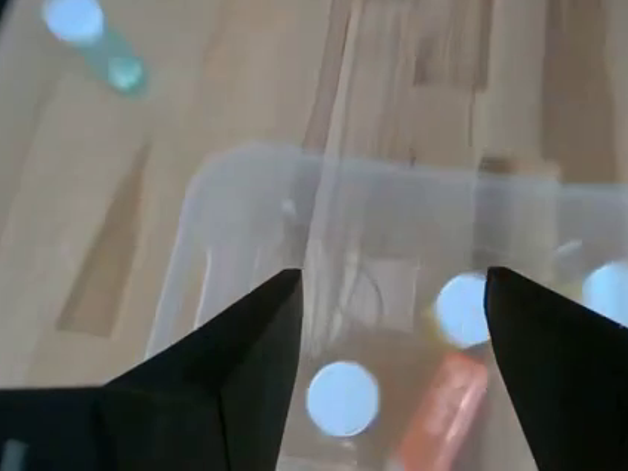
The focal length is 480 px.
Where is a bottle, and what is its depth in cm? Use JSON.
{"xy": [73, 17], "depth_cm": 23.5}
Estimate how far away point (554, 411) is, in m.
0.076
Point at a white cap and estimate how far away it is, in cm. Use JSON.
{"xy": [342, 387], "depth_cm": 17.7}
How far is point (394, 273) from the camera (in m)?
0.249
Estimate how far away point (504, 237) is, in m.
0.253
